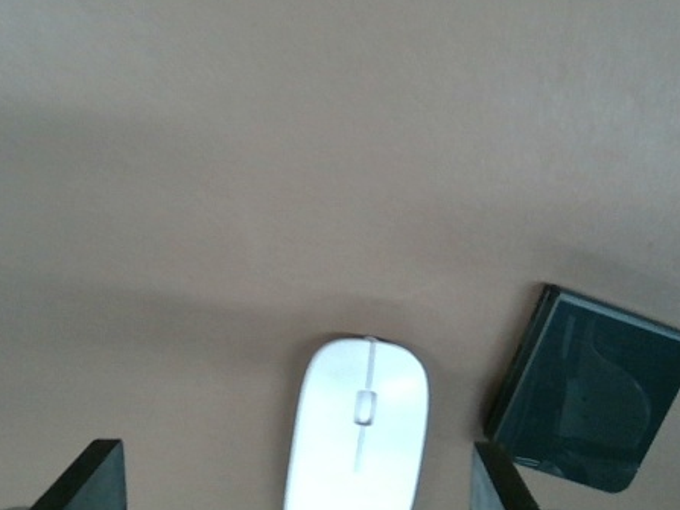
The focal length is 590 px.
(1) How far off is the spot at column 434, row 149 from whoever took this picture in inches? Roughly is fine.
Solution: 10 inches.
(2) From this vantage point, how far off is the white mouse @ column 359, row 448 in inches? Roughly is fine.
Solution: 10 inches.
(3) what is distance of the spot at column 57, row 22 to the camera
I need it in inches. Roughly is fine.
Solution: 10 inches.
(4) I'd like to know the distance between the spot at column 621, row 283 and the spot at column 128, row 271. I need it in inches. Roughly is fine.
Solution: 9 inches.
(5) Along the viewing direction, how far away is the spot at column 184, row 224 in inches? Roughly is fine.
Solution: 10 inches.
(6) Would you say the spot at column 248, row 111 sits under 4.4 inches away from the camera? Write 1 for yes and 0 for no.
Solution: 0
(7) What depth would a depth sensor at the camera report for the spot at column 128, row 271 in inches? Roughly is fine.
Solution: 10 inches.
